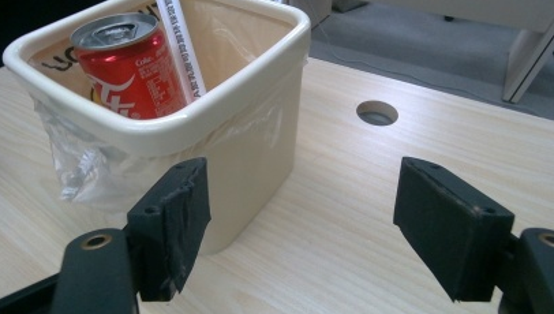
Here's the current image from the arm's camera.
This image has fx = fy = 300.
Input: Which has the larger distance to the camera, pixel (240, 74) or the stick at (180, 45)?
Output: The stick at (180, 45).
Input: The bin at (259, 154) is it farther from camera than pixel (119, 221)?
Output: Nope.
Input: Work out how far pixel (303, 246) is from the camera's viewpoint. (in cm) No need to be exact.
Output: 25 cm.
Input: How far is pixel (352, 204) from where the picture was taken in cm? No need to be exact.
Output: 28 cm.
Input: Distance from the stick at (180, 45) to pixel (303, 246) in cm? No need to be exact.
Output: 20 cm.
